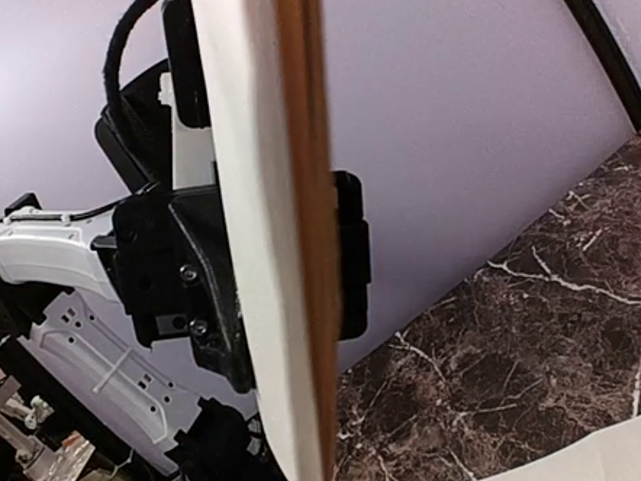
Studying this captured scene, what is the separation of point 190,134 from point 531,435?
1.186 feet

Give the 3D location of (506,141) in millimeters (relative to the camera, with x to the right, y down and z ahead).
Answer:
(267, -146, 675)

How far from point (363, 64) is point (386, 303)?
13.29 inches

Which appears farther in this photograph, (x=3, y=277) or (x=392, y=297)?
(x=392, y=297)

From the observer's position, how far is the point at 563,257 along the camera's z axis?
0.548m

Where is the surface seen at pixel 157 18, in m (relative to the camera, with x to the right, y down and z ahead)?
(-0.213, -0.295, 0.589)

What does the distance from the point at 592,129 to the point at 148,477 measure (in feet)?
3.009

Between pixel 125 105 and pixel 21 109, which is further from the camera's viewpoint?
pixel 21 109

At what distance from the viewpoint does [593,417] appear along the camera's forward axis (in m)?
0.343

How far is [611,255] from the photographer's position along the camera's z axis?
1.594ft

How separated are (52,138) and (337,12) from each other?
42.0 centimetres

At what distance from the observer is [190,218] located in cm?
16.7

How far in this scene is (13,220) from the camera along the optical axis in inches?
15.72

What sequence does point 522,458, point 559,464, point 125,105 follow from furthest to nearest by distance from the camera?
1. point 522,458
2. point 559,464
3. point 125,105

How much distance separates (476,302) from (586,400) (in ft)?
0.811

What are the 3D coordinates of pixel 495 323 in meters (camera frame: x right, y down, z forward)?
(0.200, 0.093, 0.540)

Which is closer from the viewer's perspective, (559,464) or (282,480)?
(559,464)

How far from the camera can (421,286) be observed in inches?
27.99

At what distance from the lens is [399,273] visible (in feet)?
2.309

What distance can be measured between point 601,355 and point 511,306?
160 mm

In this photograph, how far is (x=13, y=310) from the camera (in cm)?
41.8

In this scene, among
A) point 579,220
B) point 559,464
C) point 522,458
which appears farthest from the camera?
point 579,220

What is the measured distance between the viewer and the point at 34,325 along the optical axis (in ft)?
1.420
